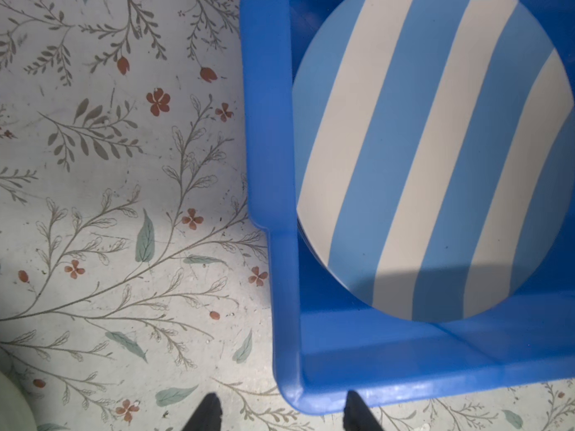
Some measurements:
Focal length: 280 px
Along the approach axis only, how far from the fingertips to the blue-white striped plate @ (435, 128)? 128 mm
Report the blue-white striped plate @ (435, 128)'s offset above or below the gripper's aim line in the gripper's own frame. 72 mm up
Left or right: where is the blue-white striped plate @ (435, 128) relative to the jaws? right
